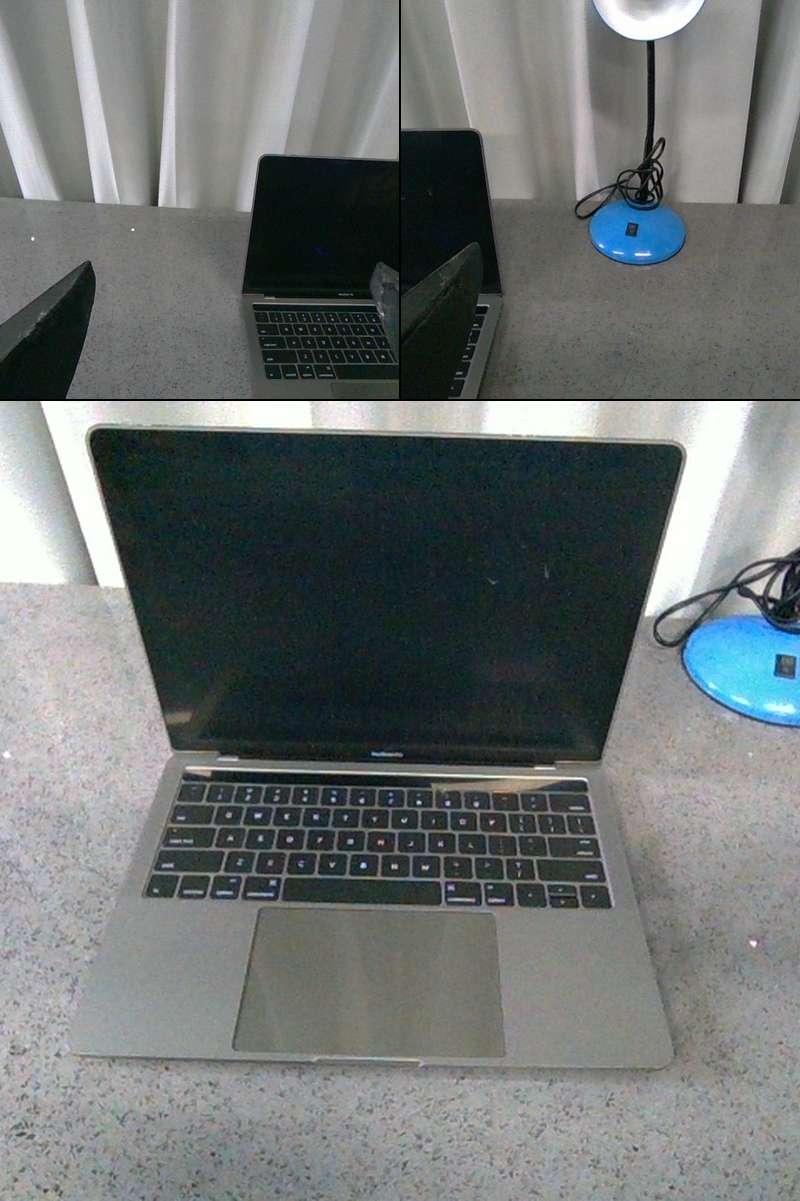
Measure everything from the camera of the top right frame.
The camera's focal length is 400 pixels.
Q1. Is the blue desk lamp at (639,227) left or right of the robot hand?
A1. Right.

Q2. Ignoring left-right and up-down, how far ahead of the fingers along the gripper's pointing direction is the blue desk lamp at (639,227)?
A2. ~0.350 meters.

